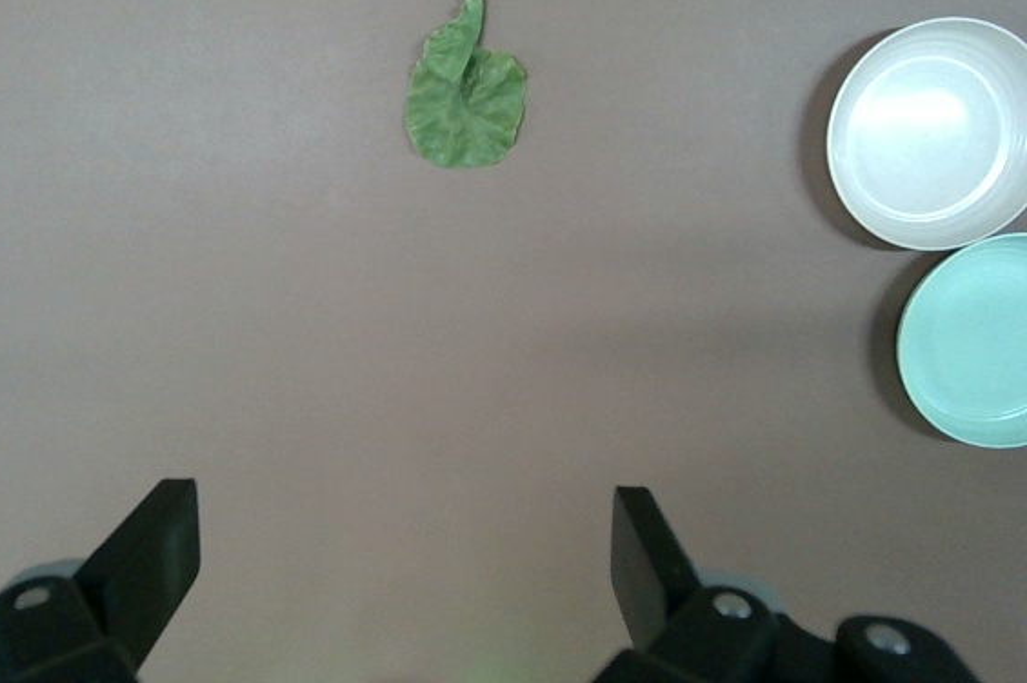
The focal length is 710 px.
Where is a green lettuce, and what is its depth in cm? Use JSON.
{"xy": [466, 100], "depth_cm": 62.3}
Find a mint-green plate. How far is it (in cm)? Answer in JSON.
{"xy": [973, 342], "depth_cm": 63.8}
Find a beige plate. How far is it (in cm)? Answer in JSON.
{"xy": [929, 131], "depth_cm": 61.6}
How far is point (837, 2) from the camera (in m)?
0.612
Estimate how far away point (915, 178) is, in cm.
62.2
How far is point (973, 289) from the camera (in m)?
0.632
